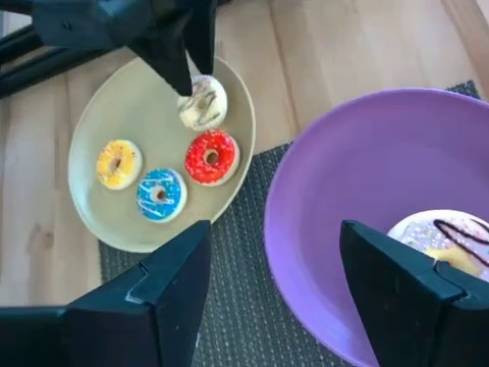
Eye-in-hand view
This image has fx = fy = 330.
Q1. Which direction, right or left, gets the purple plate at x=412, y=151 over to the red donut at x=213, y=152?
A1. left

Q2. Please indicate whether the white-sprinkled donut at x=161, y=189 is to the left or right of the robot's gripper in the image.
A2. left

